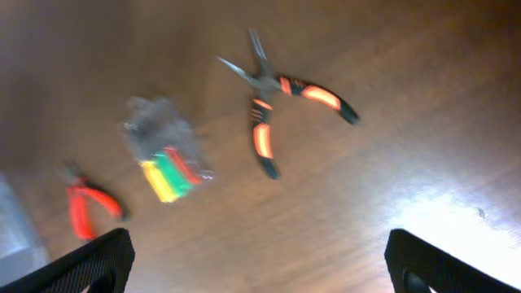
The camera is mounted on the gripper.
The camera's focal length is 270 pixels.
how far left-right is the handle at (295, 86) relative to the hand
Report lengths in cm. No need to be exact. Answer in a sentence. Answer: The horizontal offset in the image from the tool tip to the handle at (295, 86) is 4 cm to the right.
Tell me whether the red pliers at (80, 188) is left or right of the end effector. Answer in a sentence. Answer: For alignment with the red pliers at (80, 188), the direction of travel is left.
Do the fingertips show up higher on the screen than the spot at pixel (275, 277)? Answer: Yes.
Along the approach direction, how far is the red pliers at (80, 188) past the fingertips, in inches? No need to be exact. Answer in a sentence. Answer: Looking down the gripper's axis, the fingertips are behind the red pliers at (80, 188) by 9 in.
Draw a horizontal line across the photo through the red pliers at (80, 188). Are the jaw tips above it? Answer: No.
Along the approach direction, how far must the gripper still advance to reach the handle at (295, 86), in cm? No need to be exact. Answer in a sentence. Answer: For the fingertips to be even with the handle at (295, 86), the arm must advance 22 cm.
